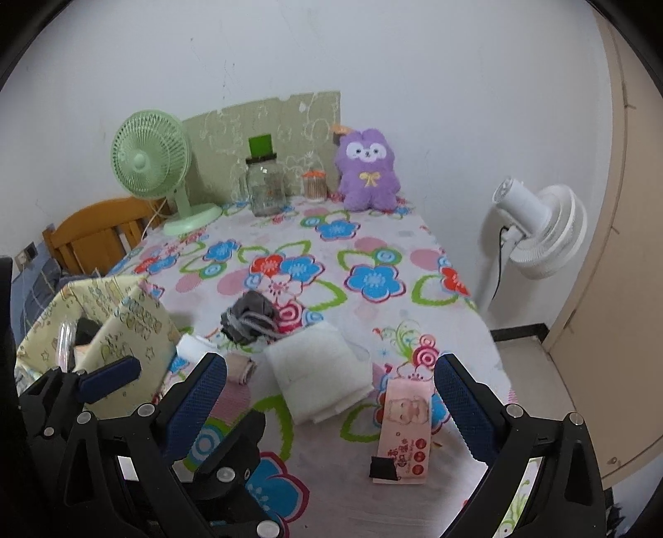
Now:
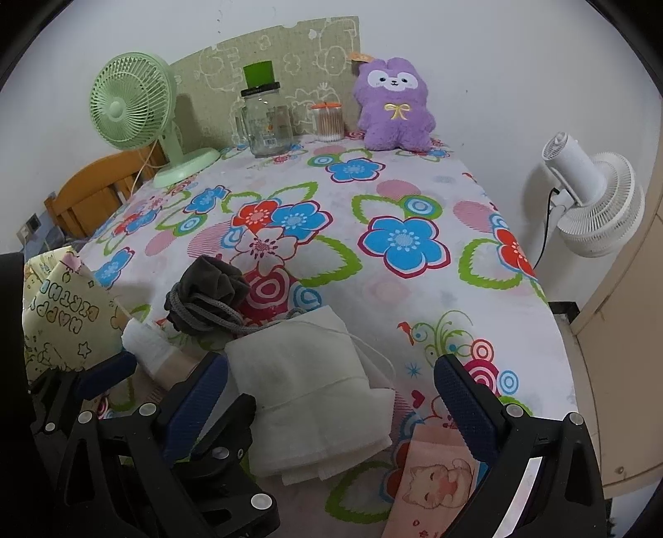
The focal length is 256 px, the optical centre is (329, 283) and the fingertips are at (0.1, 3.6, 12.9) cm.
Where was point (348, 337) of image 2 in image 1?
[342, 337]
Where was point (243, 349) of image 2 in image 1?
[277, 347]
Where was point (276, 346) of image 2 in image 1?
[299, 343]
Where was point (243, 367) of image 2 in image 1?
[278, 357]
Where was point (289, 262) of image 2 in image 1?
[299, 297]
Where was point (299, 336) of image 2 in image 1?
[313, 337]
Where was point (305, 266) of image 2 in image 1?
[310, 299]
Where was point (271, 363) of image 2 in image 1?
[296, 352]
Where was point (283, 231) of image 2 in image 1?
[291, 277]
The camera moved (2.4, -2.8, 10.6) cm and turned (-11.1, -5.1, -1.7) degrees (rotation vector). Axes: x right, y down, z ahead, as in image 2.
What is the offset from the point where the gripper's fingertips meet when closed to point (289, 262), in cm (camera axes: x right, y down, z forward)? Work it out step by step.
Same point in image 1: (299, 297)
Lens distortion: small
Without the rotation = (299, 297) rotated by (11.1, 5.1, 1.7) degrees = (322, 247)
Disparity in x = 322 - 289 = 33 px
Pixels from centre = 322 - 329 = -7 px
Depth = (focal length * move right - pixels from centre * move ahead) / disparity = (256 * 2.4 - (-7) * 10.6) / 33 = (614.4 - (-74.2)) / 33 = 688.6 / 33 = 20.9 cm
Right of the camera = (x - centre x) * depth / focal length = (289 - 329) * 20.9 / 256 = -3.3 cm
Down from the camera = (y - centre y) * depth / focal length = (262 - 283) * 20.9 / 256 = -1.7 cm
From the fingertips = (right, down, depth) - fingertips = (-3.3, -1.7, 20.9) - (0.1, 3.6, 12.9) = (-3.4, -5.3, 8.0) cm
Would the fingertips close on that exact spot? no
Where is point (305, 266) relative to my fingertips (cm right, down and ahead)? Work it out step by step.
Same point in image 1: (310, 299)
Lens distortion: small
Without the rotation = (310, 299) rotated by (11.1, 5.1, 1.7) degrees = (333, 249)
Disparity in x = 333 - 305 = 28 px
Pixels from centre = 333 - 329 = 4 px
Depth = (focal length * move right - pixels from centre * move ahead) / disparity = (256 * 2.4 - 4 * 10.6) / 28 = (614.4 - 42.4) / 28 = 572 / 28 = 20.4 cm
Right of the camera = (x - centre x) * depth / focal length = (305 - 329) * 20.4 / 256 = -1.9 cm
Down from the camera = (y - centre y) * depth / focal length = (266 - 283) * 20.4 / 256 = -1.4 cm
From the fingertips = (right, down, depth) - fingertips = (-1.9, -1.4, 20.4) - (0.1, 3.6, 12.9) = (-2.0, -5.0, 7.5) cm
Would the fingertips close on that exact spot? no
